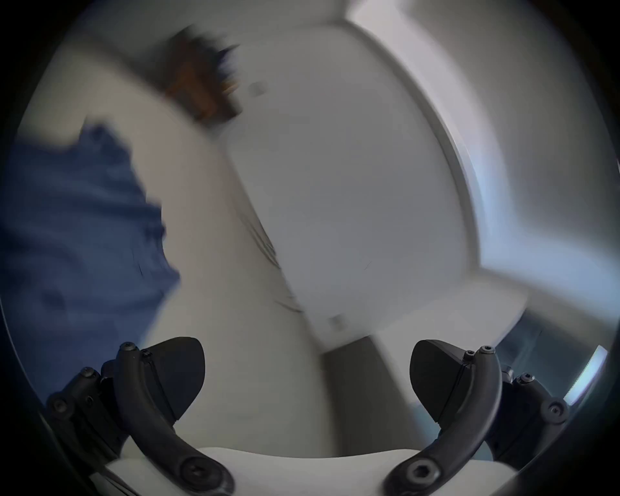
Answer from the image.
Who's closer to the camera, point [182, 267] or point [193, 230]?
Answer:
point [182, 267]
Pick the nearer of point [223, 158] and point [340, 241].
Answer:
point [223, 158]
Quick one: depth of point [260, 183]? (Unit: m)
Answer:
about 1.32 meters
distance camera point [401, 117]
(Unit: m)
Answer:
about 1.26 meters
